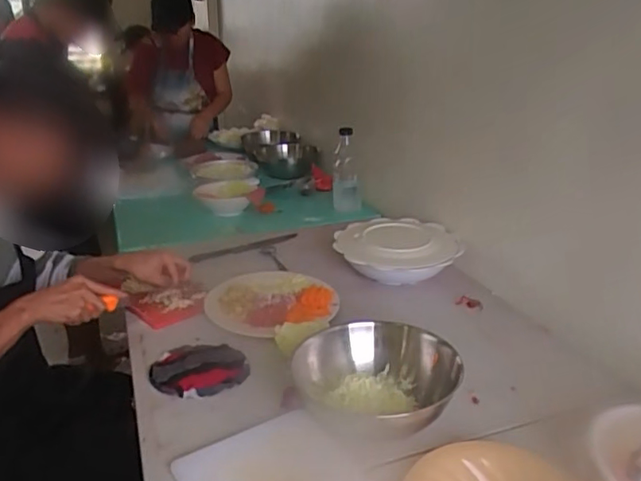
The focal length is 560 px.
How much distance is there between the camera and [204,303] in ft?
3.547

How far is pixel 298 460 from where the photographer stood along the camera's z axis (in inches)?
27.86

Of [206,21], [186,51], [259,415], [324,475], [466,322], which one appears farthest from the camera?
[206,21]

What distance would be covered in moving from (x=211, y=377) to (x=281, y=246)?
1.809 ft

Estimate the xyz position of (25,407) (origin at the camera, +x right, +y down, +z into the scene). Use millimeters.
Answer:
(-538, 304, 1015)

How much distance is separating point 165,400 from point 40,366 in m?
0.442

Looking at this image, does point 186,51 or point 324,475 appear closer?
point 324,475

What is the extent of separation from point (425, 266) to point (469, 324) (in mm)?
148

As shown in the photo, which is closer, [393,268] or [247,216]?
[393,268]

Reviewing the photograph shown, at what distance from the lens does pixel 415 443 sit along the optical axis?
0.736m

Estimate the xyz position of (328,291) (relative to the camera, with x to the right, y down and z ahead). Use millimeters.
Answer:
(17, 102, 1104)

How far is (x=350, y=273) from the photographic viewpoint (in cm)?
125.5

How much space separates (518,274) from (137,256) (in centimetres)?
101.3

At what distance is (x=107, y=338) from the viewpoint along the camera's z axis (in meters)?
2.086

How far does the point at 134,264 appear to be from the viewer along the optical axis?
1.097 meters

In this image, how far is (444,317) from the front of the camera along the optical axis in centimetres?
112.2

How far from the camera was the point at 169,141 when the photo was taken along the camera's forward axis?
7.196 feet

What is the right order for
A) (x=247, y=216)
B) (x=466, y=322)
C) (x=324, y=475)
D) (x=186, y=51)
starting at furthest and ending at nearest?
(x=186, y=51) > (x=247, y=216) > (x=466, y=322) > (x=324, y=475)

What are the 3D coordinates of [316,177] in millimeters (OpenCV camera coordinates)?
(-14, -198, 1748)

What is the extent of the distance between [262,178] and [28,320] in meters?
1.067

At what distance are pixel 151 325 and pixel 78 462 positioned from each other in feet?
0.933

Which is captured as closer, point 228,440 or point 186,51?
point 228,440

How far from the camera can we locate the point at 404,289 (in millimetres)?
1236
